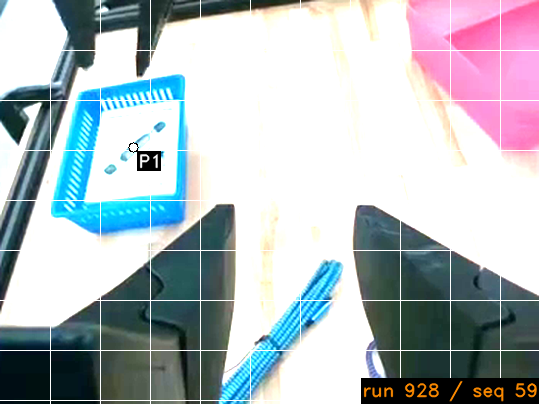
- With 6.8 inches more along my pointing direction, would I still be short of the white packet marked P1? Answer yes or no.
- yes
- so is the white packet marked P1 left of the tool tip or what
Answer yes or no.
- yes
